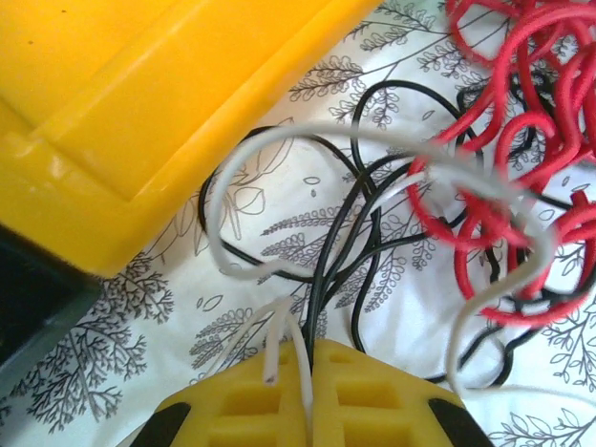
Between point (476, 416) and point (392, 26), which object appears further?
point (392, 26)

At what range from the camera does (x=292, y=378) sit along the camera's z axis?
0.236 feet

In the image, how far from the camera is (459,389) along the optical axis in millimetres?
93

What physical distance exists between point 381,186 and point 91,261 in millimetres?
73

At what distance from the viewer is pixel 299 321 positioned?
0.324ft

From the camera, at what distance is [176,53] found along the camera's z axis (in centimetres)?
7.3

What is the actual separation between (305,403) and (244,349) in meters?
0.037

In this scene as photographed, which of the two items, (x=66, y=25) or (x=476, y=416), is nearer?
(x=476, y=416)

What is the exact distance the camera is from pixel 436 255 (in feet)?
0.336

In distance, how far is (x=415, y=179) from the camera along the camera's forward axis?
0.104 m

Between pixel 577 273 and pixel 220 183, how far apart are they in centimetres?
10.1

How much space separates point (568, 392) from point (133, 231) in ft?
0.362

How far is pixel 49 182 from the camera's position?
0.063m

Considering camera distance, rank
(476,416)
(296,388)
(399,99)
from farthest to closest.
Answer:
(399,99), (476,416), (296,388)

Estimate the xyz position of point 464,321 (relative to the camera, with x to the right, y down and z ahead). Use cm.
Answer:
(4.3, 2.6, 9.6)

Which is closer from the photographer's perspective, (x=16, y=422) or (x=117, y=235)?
(x=117, y=235)

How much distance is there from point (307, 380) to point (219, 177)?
0.202 feet

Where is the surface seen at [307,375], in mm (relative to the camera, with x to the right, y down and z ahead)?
(2, 29, 71)

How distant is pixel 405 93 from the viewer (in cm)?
11.7

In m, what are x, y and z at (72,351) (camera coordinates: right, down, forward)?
(-0.060, 0.034, 0.099)

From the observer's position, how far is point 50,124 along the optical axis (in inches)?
2.53

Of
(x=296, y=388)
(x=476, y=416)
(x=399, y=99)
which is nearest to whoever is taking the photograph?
(x=296, y=388)

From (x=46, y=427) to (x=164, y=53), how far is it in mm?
95
